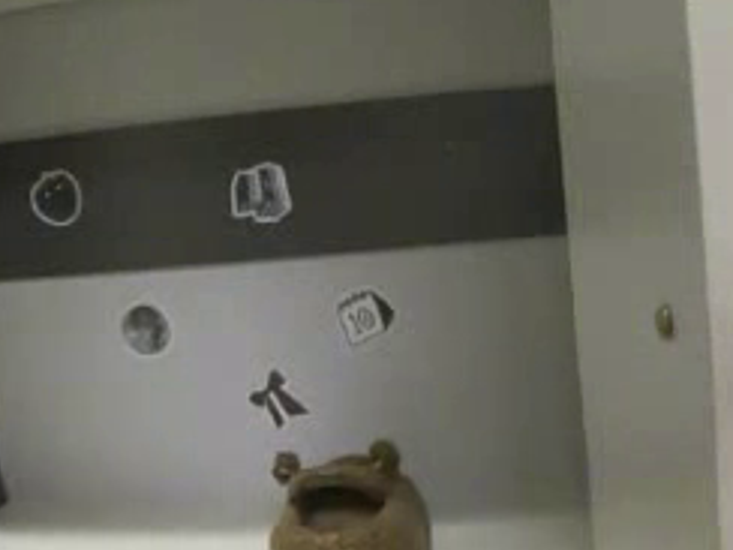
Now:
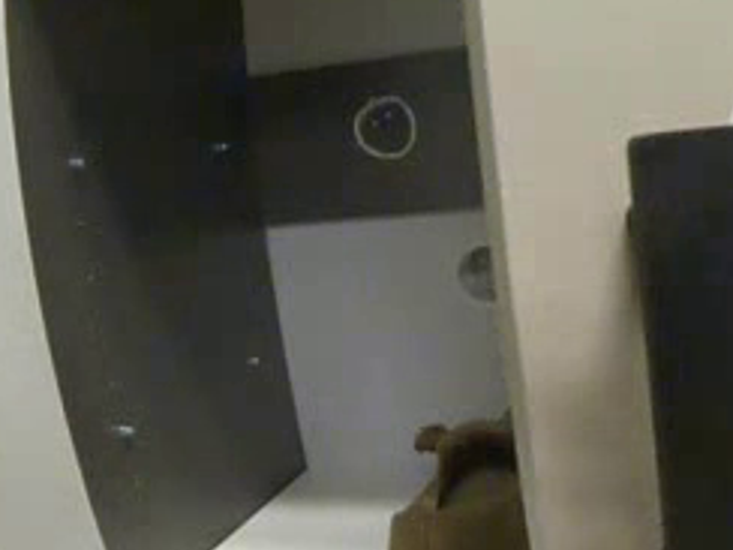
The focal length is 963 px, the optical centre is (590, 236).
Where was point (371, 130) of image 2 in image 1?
[44, 200]
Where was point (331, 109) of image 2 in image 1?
[10, 181]
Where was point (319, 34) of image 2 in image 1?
[5, 113]
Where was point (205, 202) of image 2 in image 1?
out of view
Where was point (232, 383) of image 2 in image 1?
out of view
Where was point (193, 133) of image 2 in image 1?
out of view
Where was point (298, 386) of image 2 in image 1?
out of view
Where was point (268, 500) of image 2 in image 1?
out of view
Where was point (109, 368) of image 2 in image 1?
out of view
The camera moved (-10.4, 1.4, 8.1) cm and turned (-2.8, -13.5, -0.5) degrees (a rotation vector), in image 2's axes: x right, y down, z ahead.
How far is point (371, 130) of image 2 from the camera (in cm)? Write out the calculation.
Match in image 1: (44, 200)
Lens distortion: too large to triangulate
Estimated depth ≈ 66.7 cm
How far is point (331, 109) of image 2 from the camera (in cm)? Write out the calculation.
Match in image 1: (10, 181)
Lens distortion: too large to triangulate
Estimated depth ≈ 66.8 cm
